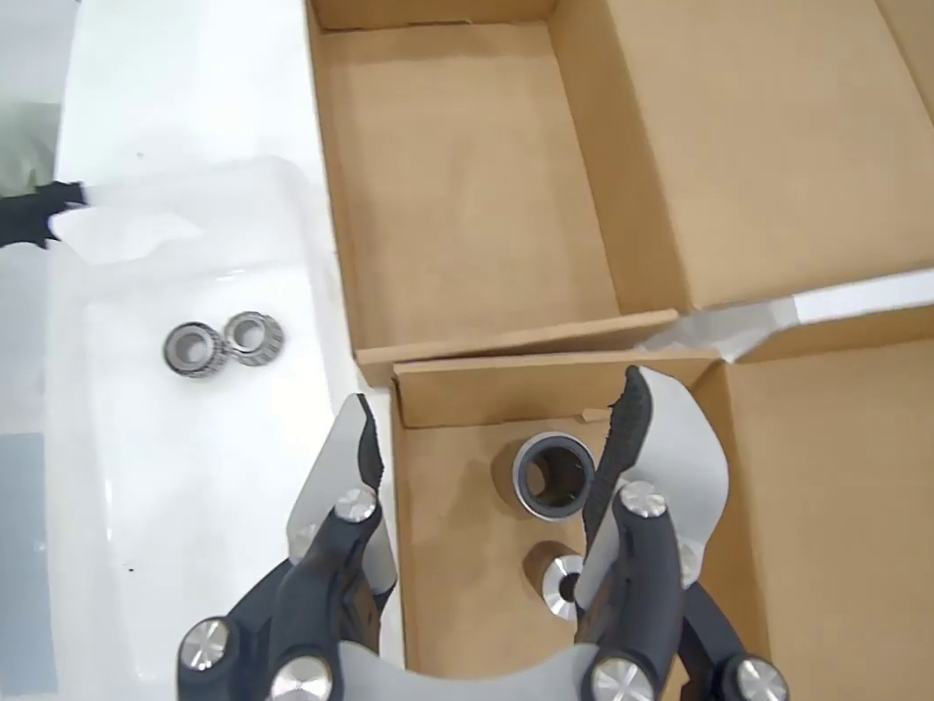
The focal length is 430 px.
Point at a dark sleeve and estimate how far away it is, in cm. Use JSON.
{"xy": [554, 478], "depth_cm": 27.6}
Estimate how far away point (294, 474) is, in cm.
29.4
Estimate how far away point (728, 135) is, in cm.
27.6
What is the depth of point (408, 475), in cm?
30.1
